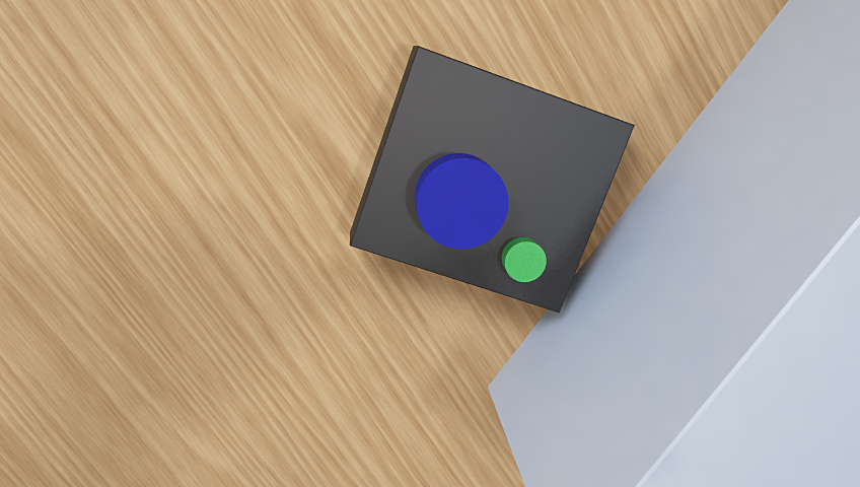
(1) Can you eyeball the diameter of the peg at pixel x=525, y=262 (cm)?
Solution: 1.5 cm
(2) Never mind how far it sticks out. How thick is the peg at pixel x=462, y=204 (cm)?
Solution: 3.2 cm
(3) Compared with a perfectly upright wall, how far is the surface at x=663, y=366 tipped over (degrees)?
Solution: 0 deg
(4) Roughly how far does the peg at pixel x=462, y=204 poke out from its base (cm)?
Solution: 1.4 cm
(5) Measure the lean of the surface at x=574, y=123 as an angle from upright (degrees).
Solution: 90 deg
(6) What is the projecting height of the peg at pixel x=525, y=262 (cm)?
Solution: 0.7 cm
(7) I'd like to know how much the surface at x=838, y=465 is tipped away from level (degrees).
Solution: 0 deg
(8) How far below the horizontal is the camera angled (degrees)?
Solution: 76 deg
